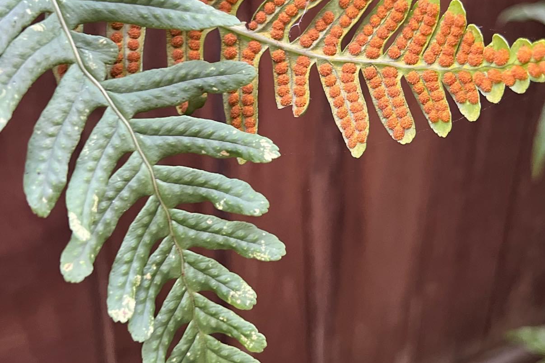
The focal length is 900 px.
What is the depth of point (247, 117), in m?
0.21
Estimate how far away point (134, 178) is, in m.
0.19
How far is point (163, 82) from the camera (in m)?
0.19
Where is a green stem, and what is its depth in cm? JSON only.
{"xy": [358, 57], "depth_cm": 20.8}
